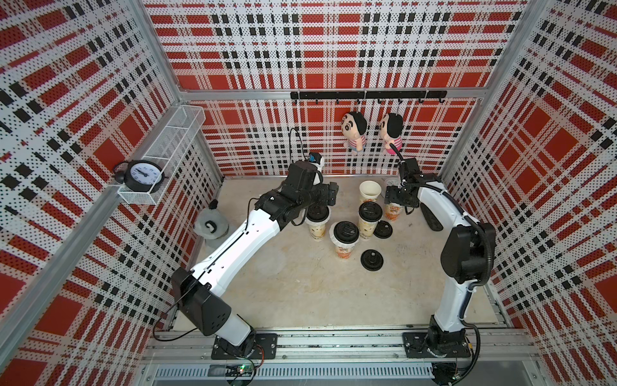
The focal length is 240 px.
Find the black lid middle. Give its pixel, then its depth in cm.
(345, 231), 81.1 cm
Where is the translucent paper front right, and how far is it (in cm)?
(335, 239), 80.9 cm
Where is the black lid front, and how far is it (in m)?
(372, 260), 0.926 m
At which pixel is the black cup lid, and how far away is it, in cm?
(318, 212), 86.3 cm
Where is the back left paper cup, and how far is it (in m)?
(369, 189), 0.977 m
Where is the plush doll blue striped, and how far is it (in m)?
(353, 129), 0.933 m
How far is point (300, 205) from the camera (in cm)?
55.2
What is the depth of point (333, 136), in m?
1.111
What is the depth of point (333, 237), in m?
0.815
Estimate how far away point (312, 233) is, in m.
0.941
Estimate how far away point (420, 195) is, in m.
0.675
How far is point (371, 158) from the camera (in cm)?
122.6
